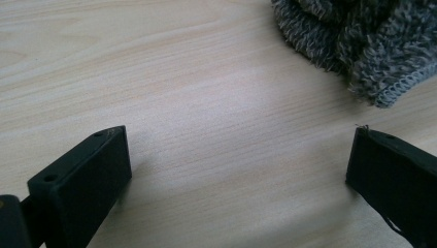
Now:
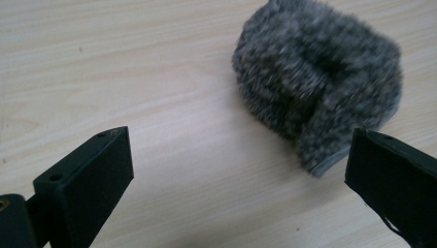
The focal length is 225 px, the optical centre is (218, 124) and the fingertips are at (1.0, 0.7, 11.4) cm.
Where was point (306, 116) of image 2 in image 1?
[373, 27]
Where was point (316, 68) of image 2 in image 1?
out of view
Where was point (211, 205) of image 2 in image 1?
[239, 148]
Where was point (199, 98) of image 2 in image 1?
[221, 29]
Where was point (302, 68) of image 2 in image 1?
out of view
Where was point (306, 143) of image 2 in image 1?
[369, 63]
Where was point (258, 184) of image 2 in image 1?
[299, 125]
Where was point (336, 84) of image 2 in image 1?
out of view
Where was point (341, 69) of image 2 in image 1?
out of view
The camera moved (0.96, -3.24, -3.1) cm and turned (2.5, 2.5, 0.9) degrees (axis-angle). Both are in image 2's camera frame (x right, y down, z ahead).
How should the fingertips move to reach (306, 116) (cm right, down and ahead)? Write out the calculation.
Match in image 1: (373, 27)
Lens distortion: small
Without the rotation = (373, 27) rotated by (-2.5, -2.5, -0.9) degrees = (355, 39)
Disparity in y = 39 - 116 = -77 px
Pixels from centre = 39 - 124 = -85 px
Depth = (focal length · move down - pixels from centre · move ahead) / disparity = (225 · (-3.24) - (-85) · (-3.1)) / (-77) = (-729 - 263.5) / (-77) = -992.5 / (-77) = 12.9 cm
Right of the camera = (x - centre x) · depth / focal length = (306 - 218) · 12.9 / 225 = 5.0 cm
Down from the camera = (y - centre y) · depth / focal length = (116 - 124) · 12.9 / 225 = -0.5 cm
Offset = (right, down, depth) - fingertips = (5.0, -0.5, 12.9) - (1.0, 0.7, 11.4) = (4.0, -1.2, 1.5) cm
If I closed now, would that point be between the fingertips? no
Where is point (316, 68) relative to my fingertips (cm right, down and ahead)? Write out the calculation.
Match in image 1: out of view, so can't triangulate
Depth by eye ≈ 12.5 cm
Right of the camera = (x - centre x) · depth / focal length = (316 - 218) · 12.5 / 225 = 5.4 cm
Down from the camera = (y - centre y) · depth / focal length = (68 - 124) · 12.5 / 225 = -3.1 cm
Offset = (right, down, depth) - fingertips = (5.4, -3.1, 12.5) - (1.0, 0.7, 11.4) = (4.4, -3.8, 1.1) cm
If I closed now, would that point be between the fingertips? no
